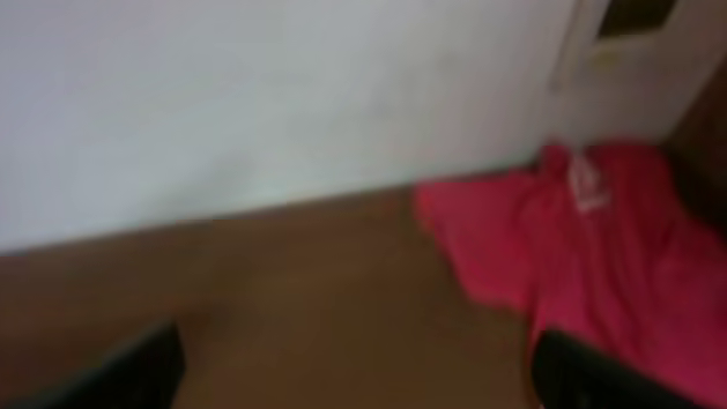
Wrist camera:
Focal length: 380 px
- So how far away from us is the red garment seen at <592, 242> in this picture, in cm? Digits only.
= 45.6
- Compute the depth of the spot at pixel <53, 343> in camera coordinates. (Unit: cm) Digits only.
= 41.9
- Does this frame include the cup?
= no
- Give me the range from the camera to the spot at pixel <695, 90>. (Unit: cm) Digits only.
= 52.5
